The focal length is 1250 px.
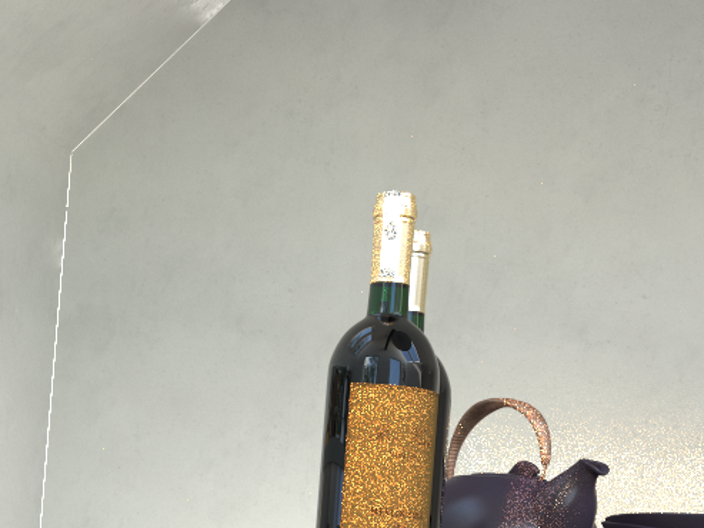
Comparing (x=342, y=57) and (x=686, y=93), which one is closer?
(x=686, y=93)

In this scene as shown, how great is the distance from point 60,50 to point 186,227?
0.86 meters

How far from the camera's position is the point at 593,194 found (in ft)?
15.8

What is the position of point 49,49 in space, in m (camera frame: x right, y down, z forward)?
(-1.11, -0.80, 4.72)

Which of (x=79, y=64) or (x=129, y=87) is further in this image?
(x=129, y=87)

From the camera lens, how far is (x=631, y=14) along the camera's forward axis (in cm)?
494

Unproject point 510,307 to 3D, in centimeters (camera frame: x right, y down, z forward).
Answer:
(58, 17, 480)

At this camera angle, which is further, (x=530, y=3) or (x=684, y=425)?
(x=530, y=3)

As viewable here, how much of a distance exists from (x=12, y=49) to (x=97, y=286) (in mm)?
1075

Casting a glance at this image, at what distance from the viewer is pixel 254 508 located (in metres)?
4.83

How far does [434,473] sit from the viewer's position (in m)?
1.12

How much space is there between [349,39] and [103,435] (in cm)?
186

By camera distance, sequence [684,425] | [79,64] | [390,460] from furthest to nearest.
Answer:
[79,64]
[684,425]
[390,460]

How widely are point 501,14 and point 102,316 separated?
6.36 feet

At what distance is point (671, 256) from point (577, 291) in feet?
1.10

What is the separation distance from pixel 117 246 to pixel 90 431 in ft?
2.57

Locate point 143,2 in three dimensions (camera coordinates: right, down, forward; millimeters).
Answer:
(-787, -993, 4922)

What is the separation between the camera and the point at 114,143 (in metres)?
5.31

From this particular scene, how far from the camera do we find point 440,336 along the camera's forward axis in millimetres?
4833

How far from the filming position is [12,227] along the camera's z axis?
4819 mm

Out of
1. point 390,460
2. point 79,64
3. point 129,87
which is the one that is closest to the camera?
point 390,460

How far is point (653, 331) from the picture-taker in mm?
4670

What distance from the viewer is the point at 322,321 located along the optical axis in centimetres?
494
